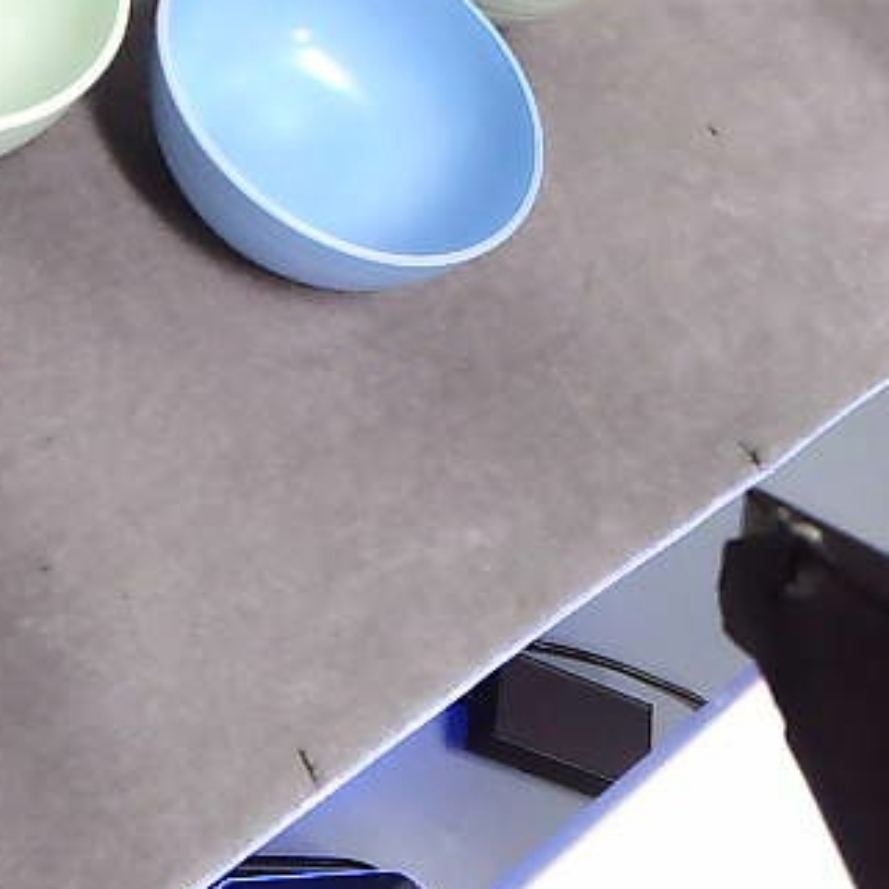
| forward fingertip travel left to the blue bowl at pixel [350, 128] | 0.334 m. |
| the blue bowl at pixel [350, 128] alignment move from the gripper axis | 0.014 m right / 0.035 m down. |
